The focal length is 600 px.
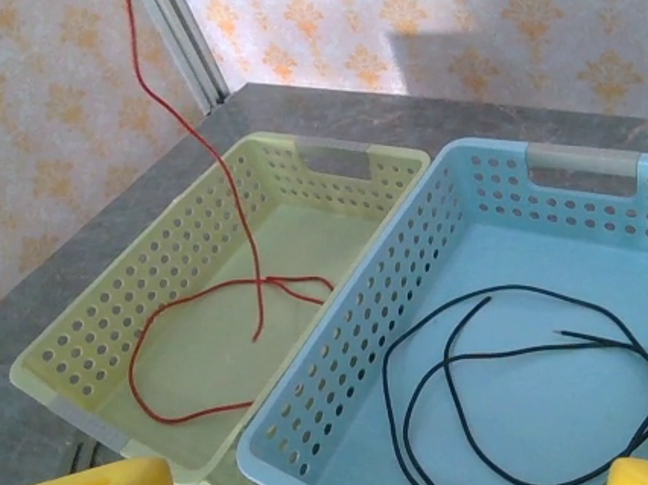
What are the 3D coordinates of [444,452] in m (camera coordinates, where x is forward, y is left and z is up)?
(0.369, -0.077, -0.134)

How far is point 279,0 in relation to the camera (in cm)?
72.7

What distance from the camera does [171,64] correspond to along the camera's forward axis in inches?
34.13

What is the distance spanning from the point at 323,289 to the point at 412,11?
12.49 inches

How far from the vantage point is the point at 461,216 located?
49.1 centimetres

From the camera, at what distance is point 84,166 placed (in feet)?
2.63

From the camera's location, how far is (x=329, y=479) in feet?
1.26

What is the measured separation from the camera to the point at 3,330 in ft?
2.07

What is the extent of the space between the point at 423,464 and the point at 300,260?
0.772 feet

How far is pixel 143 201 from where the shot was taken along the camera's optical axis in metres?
0.72

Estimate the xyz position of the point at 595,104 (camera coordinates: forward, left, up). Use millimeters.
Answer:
(565, -268, 137)

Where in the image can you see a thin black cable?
[390, 389]

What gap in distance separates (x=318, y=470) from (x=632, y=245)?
10.99 inches

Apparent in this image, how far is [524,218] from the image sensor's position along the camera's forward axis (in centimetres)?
46.8

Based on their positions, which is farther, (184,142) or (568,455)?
(184,142)

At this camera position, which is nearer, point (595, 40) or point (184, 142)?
point (595, 40)

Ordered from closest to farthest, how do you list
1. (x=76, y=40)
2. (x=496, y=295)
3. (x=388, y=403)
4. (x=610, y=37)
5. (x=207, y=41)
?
(x=388, y=403)
(x=496, y=295)
(x=610, y=37)
(x=76, y=40)
(x=207, y=41)

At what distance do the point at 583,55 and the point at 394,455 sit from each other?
405mm
